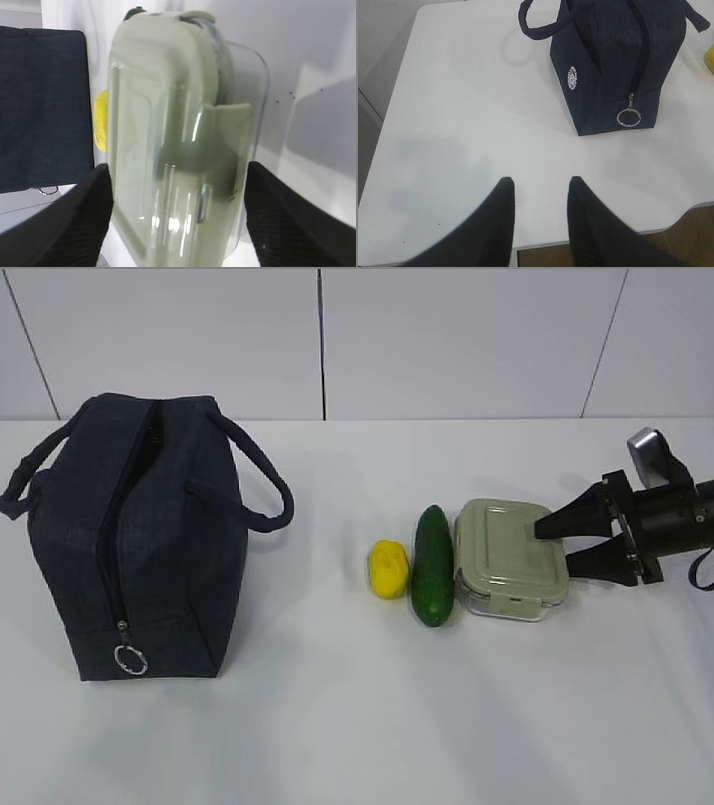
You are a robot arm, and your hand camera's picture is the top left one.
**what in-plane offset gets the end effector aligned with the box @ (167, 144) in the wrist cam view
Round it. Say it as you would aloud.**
Left by zero centimetres and up by three centimetres.

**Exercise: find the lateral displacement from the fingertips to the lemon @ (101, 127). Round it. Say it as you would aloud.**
Left by seven centimetres.

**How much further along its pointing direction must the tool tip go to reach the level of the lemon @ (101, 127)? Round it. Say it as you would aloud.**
Thirteen centimetres.

